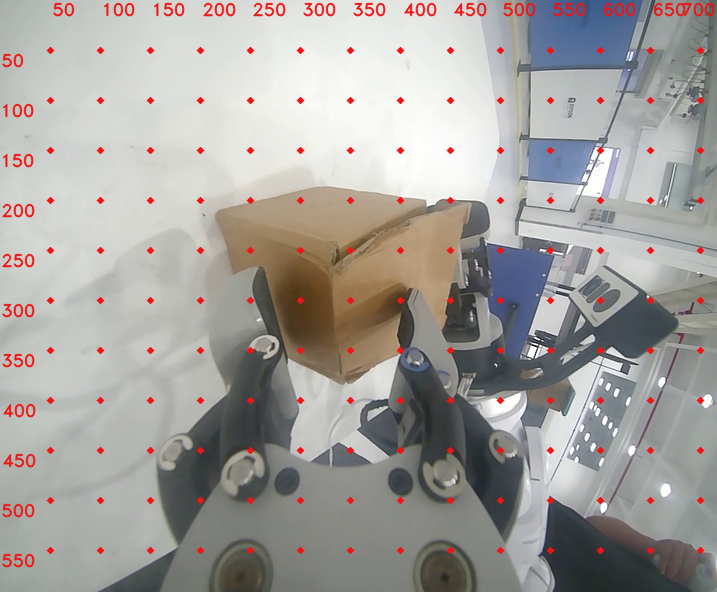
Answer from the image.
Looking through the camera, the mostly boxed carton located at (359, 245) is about 11 cm away.
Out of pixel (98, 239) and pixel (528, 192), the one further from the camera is pixel (528, 192).
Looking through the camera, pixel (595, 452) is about 501 cm away.
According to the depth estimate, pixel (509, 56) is 269 cm from the camera.
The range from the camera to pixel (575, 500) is 509 cm.
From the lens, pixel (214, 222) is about 14 cm away.
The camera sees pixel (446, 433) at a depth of 7 cm.
